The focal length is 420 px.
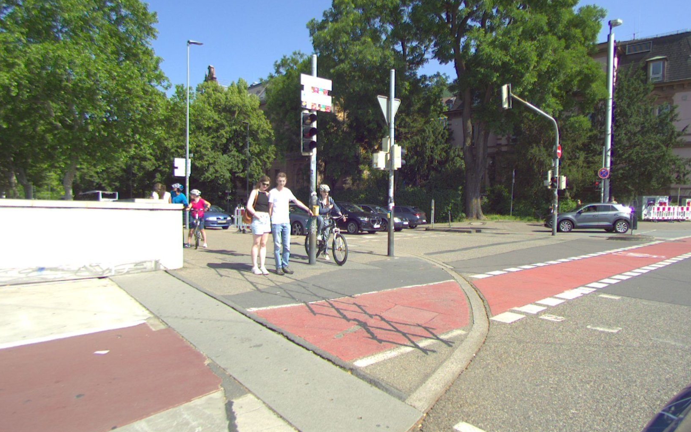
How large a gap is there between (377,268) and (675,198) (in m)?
34.2

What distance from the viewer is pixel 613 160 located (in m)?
30.4

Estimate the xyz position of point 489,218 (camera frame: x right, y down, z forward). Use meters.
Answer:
(9.75, 0.17, 29.03)

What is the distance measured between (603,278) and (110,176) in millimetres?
66804

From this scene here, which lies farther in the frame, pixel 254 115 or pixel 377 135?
pixel 254 115

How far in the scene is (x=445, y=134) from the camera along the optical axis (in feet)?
143

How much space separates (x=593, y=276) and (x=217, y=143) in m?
40.9

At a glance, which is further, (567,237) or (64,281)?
(567,237)

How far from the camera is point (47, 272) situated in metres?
5.92

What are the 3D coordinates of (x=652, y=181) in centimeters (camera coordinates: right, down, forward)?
(2046, -223, 2868)

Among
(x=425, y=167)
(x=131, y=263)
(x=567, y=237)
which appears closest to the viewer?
(x=131, y=263)

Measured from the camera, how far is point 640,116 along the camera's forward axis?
2993 centimetres

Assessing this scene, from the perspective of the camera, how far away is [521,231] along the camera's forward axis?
873 inches

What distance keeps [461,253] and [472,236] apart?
672 cm

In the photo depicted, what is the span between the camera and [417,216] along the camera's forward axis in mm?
25938

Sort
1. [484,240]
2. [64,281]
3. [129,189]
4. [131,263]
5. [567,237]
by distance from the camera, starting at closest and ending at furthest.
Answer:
[64,281], [131,263], [484,240], [567,237], [129,189]

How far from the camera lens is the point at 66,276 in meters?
6.07

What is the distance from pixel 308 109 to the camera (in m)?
8.80

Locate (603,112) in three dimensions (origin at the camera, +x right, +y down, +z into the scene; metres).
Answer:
(18.46, -7.15, 30.57)

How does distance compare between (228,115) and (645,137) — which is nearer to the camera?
(645,137)

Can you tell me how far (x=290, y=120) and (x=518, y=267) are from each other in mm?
25980

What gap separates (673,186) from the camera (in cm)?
3280

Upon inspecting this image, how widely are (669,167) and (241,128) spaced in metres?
37.2
